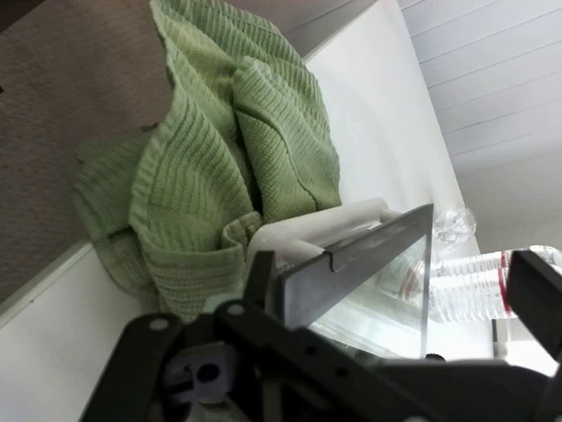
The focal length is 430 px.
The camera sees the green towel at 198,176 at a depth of 21.4 centimeters.
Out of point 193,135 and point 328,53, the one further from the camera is point 328,53.
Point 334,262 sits 18.1 centimeters from the camera.
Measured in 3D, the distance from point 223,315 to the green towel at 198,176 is 11.3 centimeters.
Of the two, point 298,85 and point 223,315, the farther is point 298,85.
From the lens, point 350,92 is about 49.8 centimeters away.
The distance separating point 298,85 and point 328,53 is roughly 15.6 centimeters.
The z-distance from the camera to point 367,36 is 61.5 centimeters.
